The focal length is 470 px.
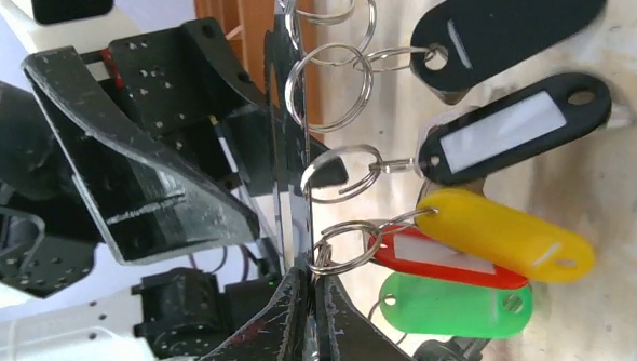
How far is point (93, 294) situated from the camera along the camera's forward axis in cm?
76.5

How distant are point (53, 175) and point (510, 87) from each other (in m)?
0.27

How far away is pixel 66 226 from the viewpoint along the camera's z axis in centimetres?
31.6

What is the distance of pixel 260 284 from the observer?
1.677 ft

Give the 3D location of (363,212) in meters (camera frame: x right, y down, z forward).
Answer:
(0.027, 0.019, 0.280)

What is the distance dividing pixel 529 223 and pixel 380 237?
0.04m

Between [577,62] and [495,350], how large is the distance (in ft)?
0.35

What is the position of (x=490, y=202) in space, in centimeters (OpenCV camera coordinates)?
(4.6, 0.6, 12.5)

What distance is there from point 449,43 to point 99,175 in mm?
164

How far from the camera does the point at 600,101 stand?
10.9cm

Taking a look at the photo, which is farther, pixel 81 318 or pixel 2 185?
pixel 81 318

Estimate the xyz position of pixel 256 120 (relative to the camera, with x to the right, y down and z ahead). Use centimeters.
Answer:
(-3.1, -3.0, 23.9)

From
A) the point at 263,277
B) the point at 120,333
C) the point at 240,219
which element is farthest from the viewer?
the point at 263,277

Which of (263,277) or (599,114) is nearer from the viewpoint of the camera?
(599,114)

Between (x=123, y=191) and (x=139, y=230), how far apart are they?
0.02m

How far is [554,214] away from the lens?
0.443 ft

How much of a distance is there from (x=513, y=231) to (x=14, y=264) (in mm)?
338

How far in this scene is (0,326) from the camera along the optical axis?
0.44 metres

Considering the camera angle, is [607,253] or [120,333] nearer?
[607,253]

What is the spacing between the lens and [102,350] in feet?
1.44

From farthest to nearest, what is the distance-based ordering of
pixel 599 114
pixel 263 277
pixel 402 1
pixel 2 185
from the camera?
pixel 263 277 > pixel 2 185 > pixel 402 1 > pixel 599 114

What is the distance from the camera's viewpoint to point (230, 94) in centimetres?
24.2

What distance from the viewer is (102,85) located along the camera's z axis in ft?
0.75
